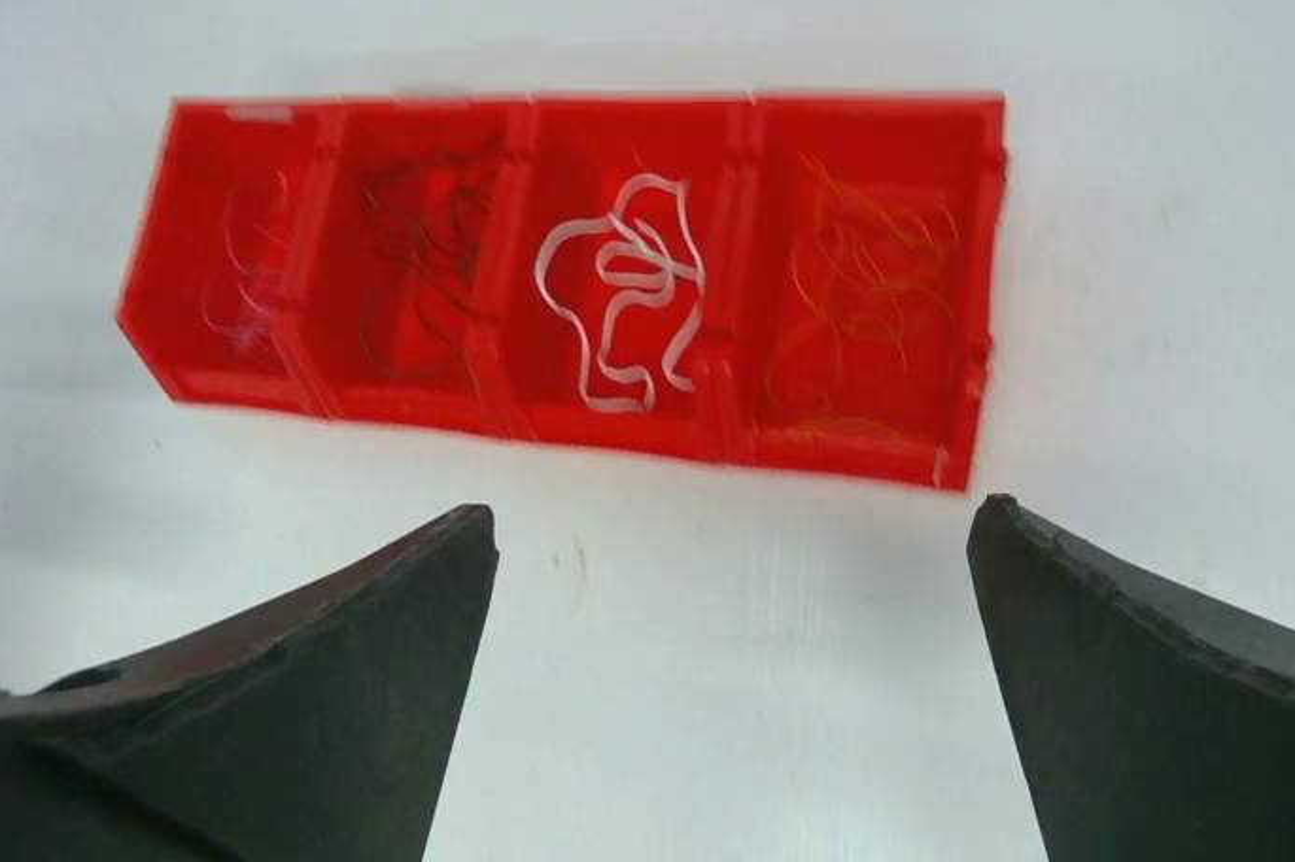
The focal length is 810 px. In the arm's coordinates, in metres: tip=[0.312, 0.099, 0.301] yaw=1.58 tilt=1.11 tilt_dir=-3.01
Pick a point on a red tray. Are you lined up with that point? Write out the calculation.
Red tray: at (751, 233)
Going straight down, the gripper lands at: (859, 562)
Gap right in the picture ≈ -0.039 m
Gap up in the picture ≈ 0.151 m
Picture right, in the arm's axes = (cos(yaw), sin(yaw)) = (cos(1.58), sin(1.58)) = (-0.009, 1.000)
Picture up, in the arm's axes = (-sin(yaw), cos(yaw)) = (-1.000, -0.009)
Move = gap right · picture right + gap up · picture up = -0.039 · (-0.009, 1.000) + 0.151 · (-1.000, -0.009) = (-0.151, -0.040) m
New position = tip + move = (0.312, 0.099) + (-0.151, -0.040) = (0.161, 0.059) m
Length of the move = √((-0.151)² + (-0.040)²) = 0.156 m
Lined up (within 0.02 m)? 0.156 ≥ 0.02, so no
